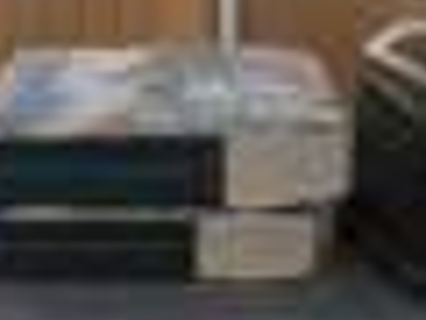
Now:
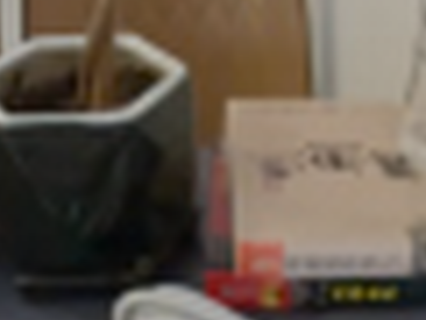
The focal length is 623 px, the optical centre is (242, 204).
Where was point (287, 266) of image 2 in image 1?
out of view
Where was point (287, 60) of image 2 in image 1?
out of view
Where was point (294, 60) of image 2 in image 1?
out of view
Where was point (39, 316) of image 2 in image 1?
out of view
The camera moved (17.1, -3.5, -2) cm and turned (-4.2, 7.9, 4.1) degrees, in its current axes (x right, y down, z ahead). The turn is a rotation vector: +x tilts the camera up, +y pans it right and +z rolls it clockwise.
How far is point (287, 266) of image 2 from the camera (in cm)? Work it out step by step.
Match in image 1: out of view, so can't triangulate
Depth by eye: about 32.2 cm
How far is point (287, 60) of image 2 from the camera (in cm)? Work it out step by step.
Match in image 1: out of view, so can't triangulate
Depth by eye: about 91.1 cm
